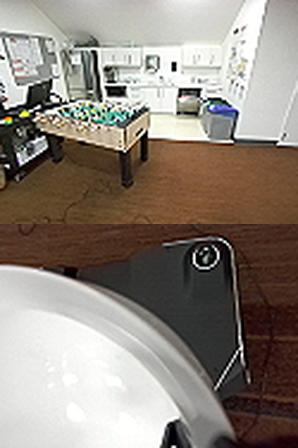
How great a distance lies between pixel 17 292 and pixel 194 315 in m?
0.345

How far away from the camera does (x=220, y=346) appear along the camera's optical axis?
405 millimetres

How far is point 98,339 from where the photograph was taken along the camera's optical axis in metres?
0.147

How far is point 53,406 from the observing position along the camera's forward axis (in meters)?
0.165

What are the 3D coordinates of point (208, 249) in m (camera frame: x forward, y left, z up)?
(0.444, -0.125, 0.183)

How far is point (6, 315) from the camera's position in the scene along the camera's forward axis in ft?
0.499

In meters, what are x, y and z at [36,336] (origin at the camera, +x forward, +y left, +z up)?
(0.156, 0.078, -0.001)

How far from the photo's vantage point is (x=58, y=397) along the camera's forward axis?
0.164 metres

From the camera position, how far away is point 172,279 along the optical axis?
0.465m

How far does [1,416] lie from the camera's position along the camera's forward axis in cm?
16.5

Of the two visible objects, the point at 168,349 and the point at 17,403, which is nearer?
the point at 168,349

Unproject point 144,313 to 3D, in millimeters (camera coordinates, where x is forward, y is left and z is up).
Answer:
(123, 3, 13)

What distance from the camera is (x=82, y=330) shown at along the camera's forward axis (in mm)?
148

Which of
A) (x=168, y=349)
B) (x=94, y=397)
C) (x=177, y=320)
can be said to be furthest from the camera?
(x=177, y=320)

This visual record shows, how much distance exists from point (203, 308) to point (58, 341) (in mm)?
332

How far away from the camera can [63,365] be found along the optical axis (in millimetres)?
160

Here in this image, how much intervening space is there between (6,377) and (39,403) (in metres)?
0.030

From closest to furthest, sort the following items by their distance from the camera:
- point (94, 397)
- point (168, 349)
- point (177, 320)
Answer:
point (168, 349), point (94, 397), point (177, 320)

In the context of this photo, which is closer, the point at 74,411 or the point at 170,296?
the point at 74,411

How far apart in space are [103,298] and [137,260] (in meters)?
0.429

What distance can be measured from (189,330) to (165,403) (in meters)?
0.298

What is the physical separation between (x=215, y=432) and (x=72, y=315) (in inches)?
4.21
